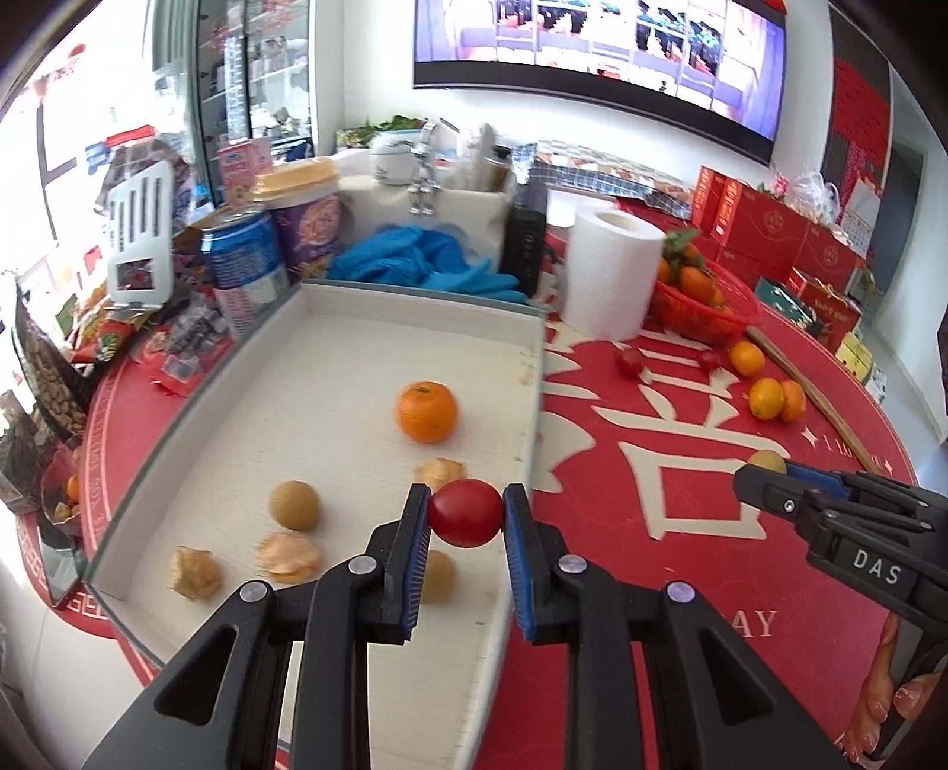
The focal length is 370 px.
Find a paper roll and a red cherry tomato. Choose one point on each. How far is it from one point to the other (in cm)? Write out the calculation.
Paper roll: at (614, 252), depth ≈ 24.1 cm
Red cherry tomato: at (466, 512), depth ≈ 10.4 cm
Difference across the image ≈ 18.3 cm
Depth difference = 24.1 - 10.4 = 13.7 cm
Straight-line distance = √(difference across the image² + depth difference²) = √(18.3² + 13.7²) = 22.9 cm
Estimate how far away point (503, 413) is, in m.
0.231
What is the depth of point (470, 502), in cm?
10.6
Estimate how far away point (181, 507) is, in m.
0.166
